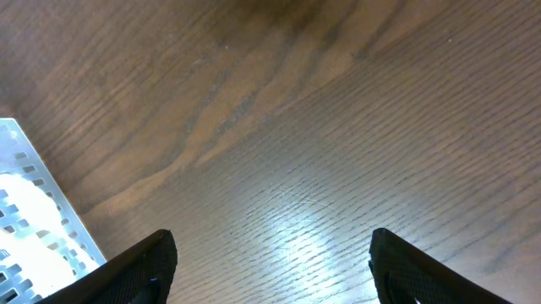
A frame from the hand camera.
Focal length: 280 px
pixel [404, 220] compared to pixel [59, 285], nearer:
pixel [404, 220]
pixel [414, 79] depth (meters):
0.180
pixel [59, 285]–pixel [509, 236] distance (meters):
0.356
